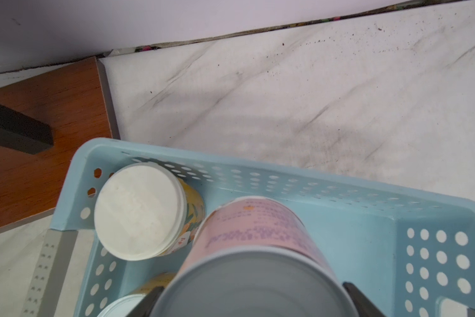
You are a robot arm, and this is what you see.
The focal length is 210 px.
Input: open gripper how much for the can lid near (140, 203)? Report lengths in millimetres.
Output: I'd put it at 65 mm.
